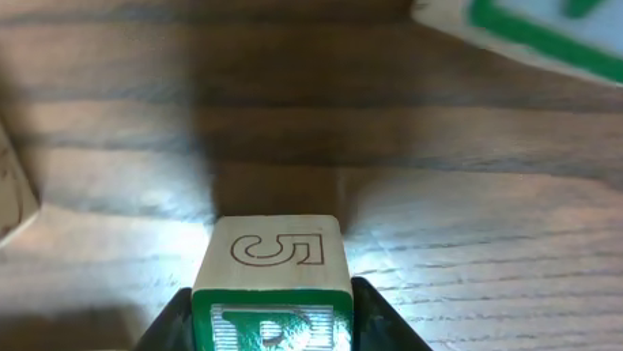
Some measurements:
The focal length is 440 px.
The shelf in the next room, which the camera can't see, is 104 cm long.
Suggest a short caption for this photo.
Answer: Gripper closing on a lettered block
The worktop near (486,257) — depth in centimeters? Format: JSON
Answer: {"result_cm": 11.4}
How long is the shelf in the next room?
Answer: The shelf is 104 cm long.
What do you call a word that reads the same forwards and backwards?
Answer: A palindrome
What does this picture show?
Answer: A pale block with green markings sits between dark gripper fingers above a brown wood-grain surface, with parts of other blocks at the edges.
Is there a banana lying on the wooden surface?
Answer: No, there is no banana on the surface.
